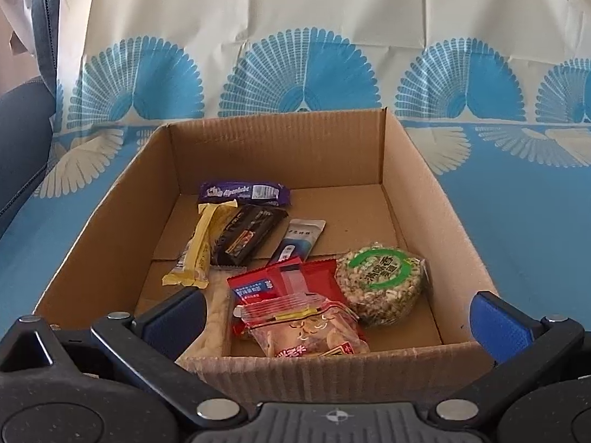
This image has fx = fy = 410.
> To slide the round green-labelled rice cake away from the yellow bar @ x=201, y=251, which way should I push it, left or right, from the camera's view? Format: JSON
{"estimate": "right"}
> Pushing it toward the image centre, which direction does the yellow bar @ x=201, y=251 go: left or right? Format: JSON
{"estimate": "right"}
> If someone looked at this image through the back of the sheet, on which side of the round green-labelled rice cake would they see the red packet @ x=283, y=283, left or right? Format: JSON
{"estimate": "right"}
